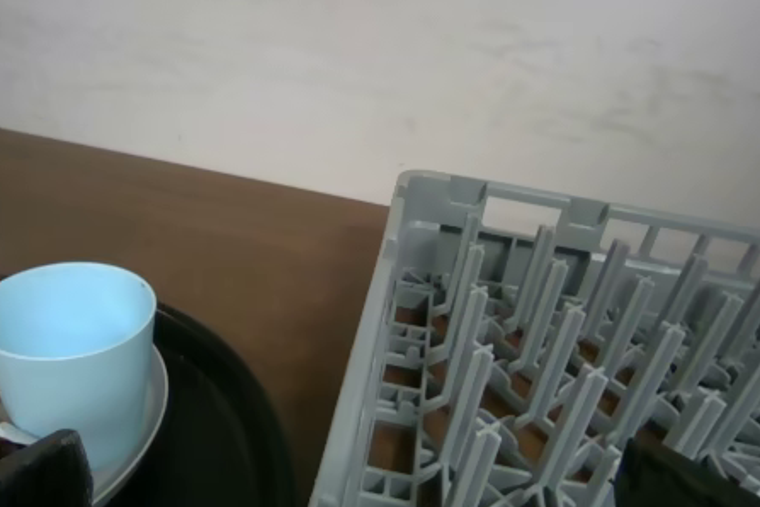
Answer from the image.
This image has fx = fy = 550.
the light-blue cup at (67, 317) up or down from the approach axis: Down.
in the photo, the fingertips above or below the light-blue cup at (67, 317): Below.
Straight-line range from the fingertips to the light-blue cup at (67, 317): 25 cm.
